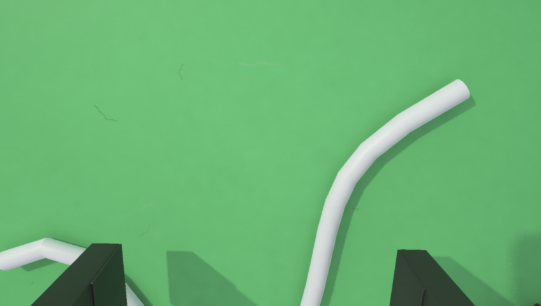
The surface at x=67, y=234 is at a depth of 12 cm.
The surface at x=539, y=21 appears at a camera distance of 11 cm.
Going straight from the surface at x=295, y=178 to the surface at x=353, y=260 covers 4 cm.
